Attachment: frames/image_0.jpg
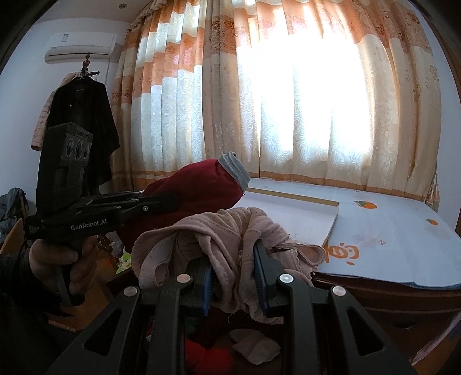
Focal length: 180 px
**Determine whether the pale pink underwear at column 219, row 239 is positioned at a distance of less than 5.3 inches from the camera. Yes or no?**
yes

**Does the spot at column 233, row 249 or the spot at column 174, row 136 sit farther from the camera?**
spot at column 174, row 136

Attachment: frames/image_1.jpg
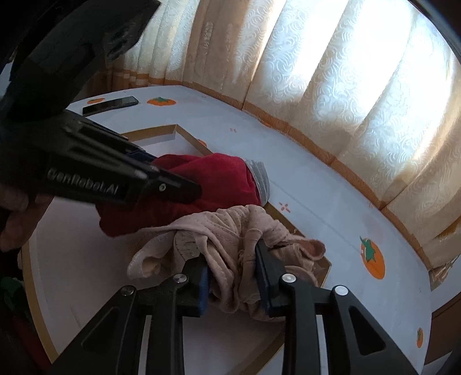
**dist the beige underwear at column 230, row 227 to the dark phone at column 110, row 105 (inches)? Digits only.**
18.0

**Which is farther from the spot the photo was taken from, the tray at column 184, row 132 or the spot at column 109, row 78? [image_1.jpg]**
spot at column 109, row 78

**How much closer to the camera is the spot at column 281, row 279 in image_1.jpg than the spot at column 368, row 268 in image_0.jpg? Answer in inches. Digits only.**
4.0

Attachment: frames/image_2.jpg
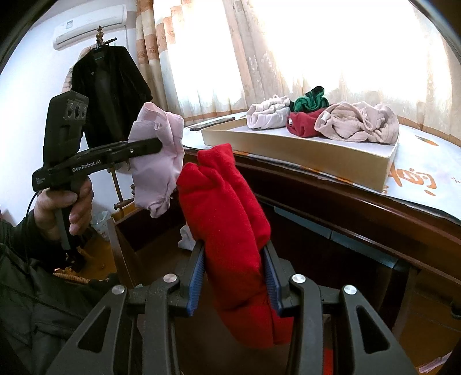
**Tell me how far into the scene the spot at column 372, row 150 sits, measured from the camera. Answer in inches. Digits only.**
7.1

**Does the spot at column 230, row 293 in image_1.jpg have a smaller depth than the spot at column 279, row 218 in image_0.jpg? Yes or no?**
yes

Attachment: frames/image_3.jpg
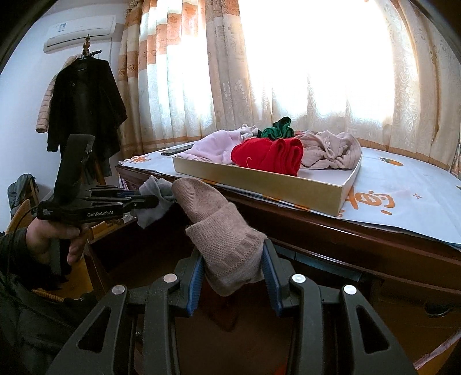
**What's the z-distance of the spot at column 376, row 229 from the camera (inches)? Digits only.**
4.6

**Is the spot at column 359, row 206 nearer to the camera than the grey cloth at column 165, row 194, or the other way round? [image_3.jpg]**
spot at column 359, row 206

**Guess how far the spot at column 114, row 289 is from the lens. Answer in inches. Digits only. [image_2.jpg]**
2.5

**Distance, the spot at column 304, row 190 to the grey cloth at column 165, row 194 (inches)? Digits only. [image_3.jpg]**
7.4

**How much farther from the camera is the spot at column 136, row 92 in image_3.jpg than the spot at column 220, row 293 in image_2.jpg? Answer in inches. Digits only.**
43.3

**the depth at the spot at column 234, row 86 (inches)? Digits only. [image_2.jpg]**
31.6

